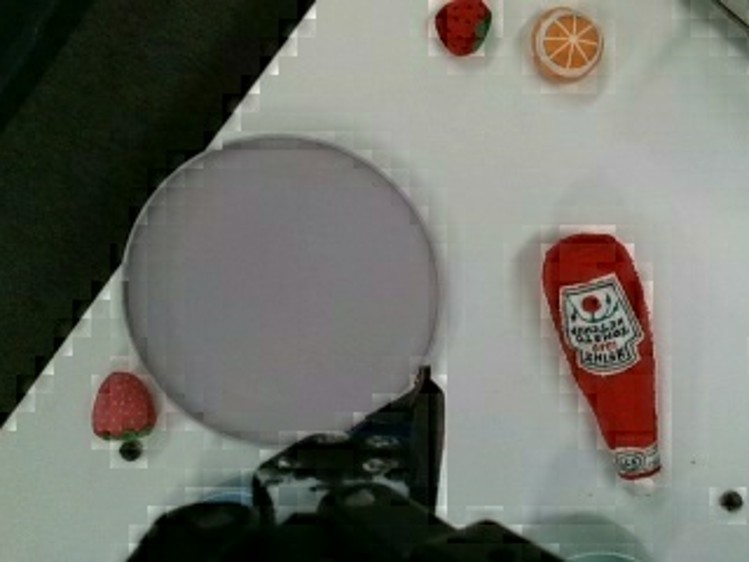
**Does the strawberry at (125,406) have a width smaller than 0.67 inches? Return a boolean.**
false

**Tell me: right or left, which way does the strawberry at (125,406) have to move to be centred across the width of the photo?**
right

